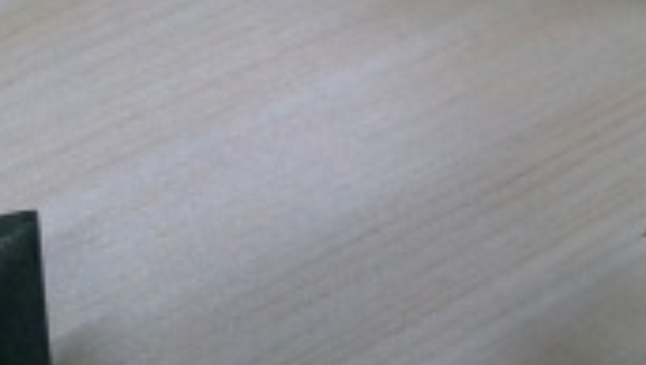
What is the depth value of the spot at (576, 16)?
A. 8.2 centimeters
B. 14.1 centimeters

B

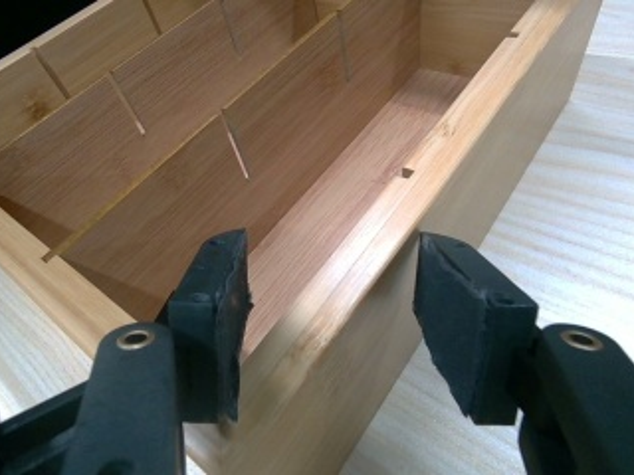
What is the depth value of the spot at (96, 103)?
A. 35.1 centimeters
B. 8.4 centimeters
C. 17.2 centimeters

C

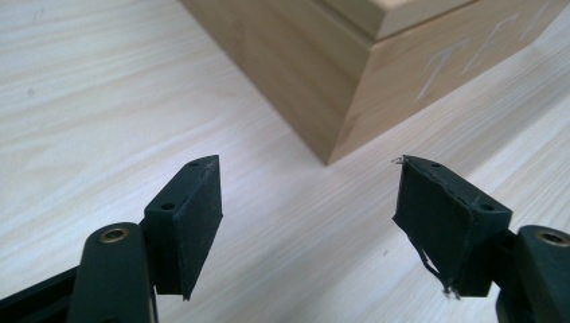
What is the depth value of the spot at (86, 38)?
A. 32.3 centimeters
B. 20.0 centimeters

B

